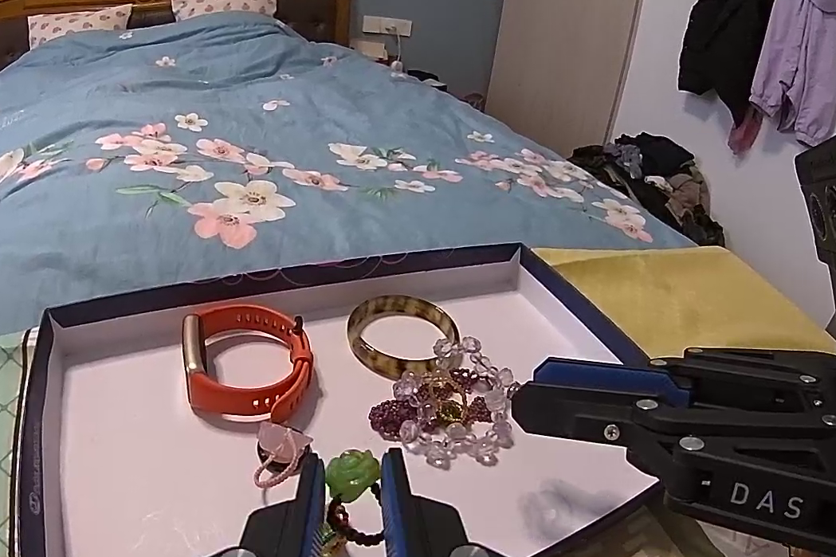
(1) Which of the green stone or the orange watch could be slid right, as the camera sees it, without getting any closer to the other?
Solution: the green stone
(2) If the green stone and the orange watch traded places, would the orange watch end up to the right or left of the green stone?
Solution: right
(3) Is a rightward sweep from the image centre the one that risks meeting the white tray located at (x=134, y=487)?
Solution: no
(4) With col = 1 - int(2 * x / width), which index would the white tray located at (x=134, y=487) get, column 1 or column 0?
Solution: column 1
